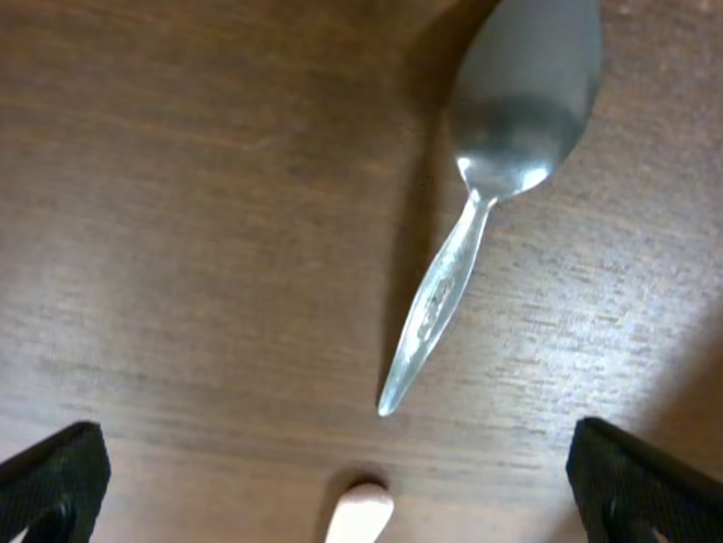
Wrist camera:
Prompt: Camera distance of the point at [288, 353]? Answer in a sentence.
Response: Seen from the camera, the point at [288, 353] lies at a depth of 15.3 cm.

Prompt: Please compute the straight-line distance between the point at [417, 121] and the point at [546, 519]. Answer in a sentence.
Response: The straight-line distance between the point at [417, 121] and the point at [546, 519] is 17.8 cm.

Prompt: From this vantage point, how far off is the point at [417, 121]? Answer in a sentence.
Response: From the lens, the point at [417, 121] is about 11.4 cm away.

Prompt: Depth estimate for the point at [624, 521], please. Answer in a sentence.
Response: Looking through the camera, the point at [624, 521] is about 8.4 cm away.

Prompt: How far does the camera sit from the point at [546, 519]? Answer in a sentence.
Response: The z-distance from the camera to the point at [546, 519] is 20.6 cm.

Prompt: Tell me the distance from the viewpoint to the point at [121, 172]. Answer in a sentence.
Response: Looking through the camera, the point at [121, 172] is about 11.9 cm away.

